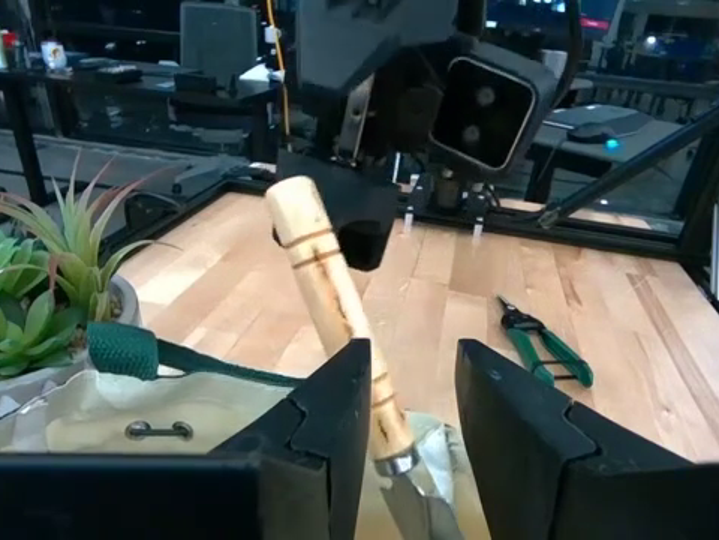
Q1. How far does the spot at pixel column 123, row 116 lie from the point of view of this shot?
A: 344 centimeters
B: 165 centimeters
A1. A

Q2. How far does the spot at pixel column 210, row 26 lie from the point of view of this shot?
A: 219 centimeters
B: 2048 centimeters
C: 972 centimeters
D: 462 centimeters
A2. A

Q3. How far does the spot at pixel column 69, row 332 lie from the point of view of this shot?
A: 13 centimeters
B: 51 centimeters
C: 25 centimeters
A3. C

